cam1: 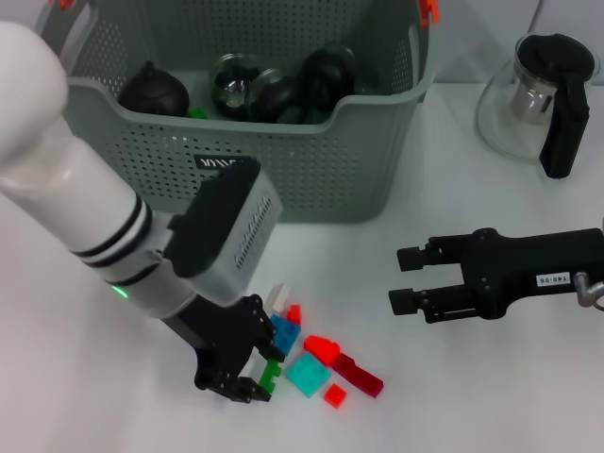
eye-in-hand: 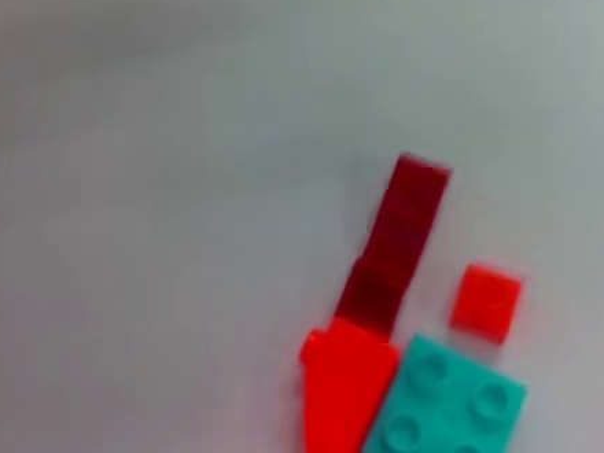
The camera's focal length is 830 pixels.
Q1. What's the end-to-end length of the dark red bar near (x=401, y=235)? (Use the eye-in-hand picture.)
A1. Around 4.8 cm, longest side.

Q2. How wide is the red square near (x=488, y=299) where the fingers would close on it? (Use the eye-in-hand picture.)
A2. I'd put it at 1.6 cm.

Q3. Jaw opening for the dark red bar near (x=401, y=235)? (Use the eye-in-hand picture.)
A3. I'd put it at 1.5 cm.

